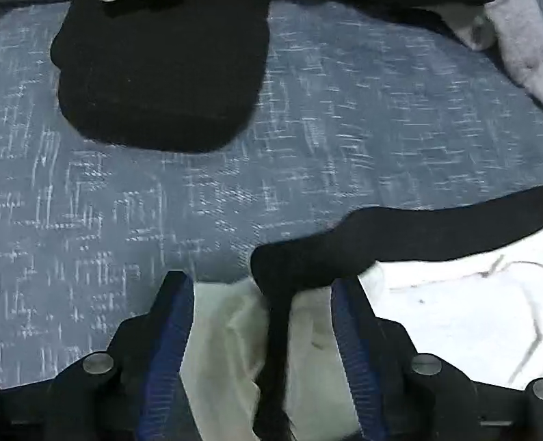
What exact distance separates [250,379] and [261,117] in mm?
135

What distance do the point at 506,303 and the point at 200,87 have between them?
20.0cm

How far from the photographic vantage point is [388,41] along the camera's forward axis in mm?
274

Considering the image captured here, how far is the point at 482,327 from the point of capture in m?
0.197

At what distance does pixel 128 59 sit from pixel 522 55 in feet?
0.960

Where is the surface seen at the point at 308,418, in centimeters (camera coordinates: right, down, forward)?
(1.4, 7.3, 14.4)

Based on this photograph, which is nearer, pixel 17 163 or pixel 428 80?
pixel 17 163

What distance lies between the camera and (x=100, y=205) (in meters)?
0.182

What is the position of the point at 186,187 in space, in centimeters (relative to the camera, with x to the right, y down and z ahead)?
(-4.0, -1.5, 19.7)

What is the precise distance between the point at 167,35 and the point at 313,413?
186 millimetres

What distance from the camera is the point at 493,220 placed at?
0.222 meters

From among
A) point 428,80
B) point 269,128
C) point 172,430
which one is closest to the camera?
point 172,430

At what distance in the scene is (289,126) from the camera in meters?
0.224

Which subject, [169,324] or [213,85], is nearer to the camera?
[169,324]

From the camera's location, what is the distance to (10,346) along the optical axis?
0.491 ft

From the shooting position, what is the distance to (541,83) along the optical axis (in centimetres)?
29.1

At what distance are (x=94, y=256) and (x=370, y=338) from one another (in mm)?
129

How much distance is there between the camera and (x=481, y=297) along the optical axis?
204mm

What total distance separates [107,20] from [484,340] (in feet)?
0.842

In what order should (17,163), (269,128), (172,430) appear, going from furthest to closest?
1. (269,128)
2. (17,163)
3. (172,430)

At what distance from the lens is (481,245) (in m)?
0.214

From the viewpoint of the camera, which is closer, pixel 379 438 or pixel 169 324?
pixel 379 438

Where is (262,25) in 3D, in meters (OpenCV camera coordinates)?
(-0.005, -0.113, 0.228)
